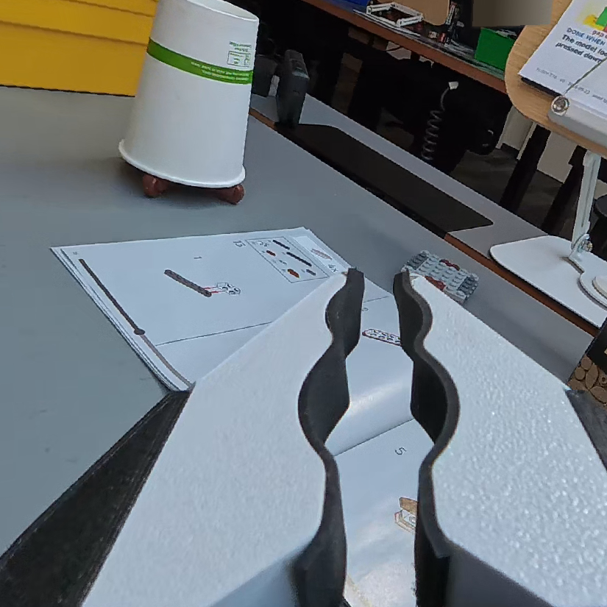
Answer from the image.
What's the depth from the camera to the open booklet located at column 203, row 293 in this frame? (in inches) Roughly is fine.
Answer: About 14 inches from the camera.
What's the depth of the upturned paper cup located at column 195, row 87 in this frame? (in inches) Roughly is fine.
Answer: About 16 inches from the camera.
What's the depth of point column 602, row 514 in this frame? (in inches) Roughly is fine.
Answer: About 3 inches from the camera.
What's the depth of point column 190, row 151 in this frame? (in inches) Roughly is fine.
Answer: About 17 inches from the camera.
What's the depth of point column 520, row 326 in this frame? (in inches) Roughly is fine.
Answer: About 16 inches from the camera.
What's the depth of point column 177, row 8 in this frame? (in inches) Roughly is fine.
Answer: About 15 inches from the camera.
